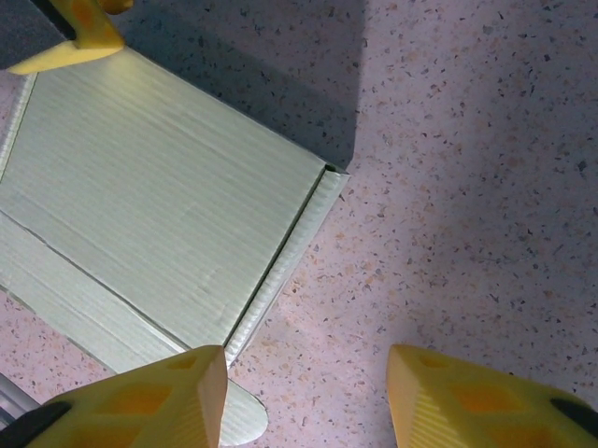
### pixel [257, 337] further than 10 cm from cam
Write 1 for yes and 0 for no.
1

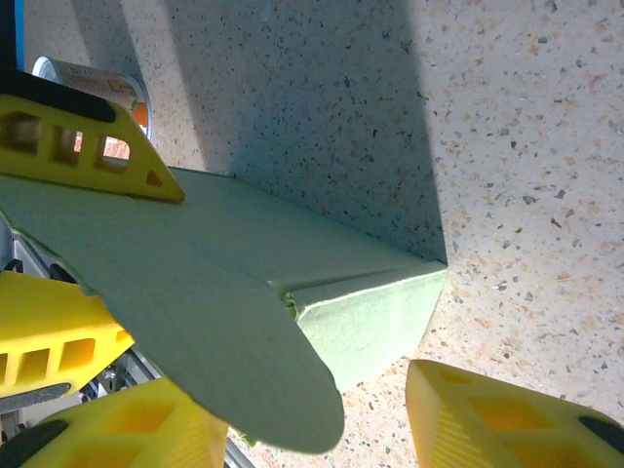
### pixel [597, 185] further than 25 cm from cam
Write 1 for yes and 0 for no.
0

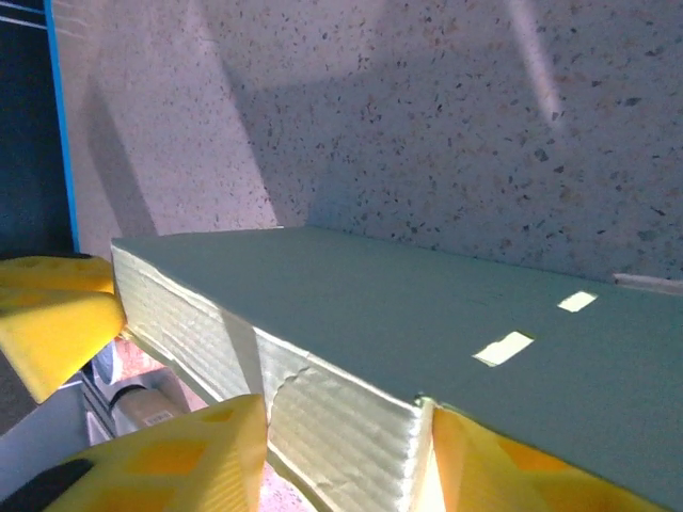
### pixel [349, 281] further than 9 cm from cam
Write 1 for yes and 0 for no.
1

